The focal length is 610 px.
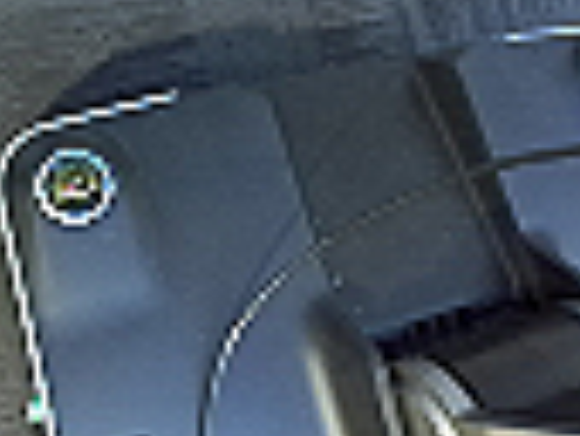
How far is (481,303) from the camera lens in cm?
55.3

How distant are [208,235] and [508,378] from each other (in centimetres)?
22.9

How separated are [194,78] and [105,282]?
399mm

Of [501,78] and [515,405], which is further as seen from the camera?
[501,78]

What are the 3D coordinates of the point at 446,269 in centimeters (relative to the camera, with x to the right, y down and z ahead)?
(13.6, 4.5, 55.4)

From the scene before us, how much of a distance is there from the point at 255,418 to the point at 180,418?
5.4 cm

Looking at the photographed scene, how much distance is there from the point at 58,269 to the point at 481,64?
0.423 m

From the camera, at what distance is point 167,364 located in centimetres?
42.9

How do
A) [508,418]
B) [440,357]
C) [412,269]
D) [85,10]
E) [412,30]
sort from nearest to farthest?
[508,418] < [440,357] < [412,269] < [85,10] < [412,30]

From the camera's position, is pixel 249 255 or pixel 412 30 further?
pixel 412 30

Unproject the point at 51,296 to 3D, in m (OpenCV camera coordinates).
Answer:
(-0.166, 0.055, 0.410)

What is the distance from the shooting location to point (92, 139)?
445 millimetres

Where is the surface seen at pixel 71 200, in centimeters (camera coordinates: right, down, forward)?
(-15.5, -1.2, 42.1)

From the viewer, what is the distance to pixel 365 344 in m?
0.447

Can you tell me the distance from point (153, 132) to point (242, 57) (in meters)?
0.354

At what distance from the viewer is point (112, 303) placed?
424mm

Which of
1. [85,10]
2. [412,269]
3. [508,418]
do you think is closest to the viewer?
[508,418]

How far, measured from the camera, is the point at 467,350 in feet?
1.471

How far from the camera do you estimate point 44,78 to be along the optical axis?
2.247 ft

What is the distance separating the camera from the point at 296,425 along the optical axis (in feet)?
1.463

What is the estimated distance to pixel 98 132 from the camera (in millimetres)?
448

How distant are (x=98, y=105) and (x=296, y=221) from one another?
1.135 ft

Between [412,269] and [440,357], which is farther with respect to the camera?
[412,269]
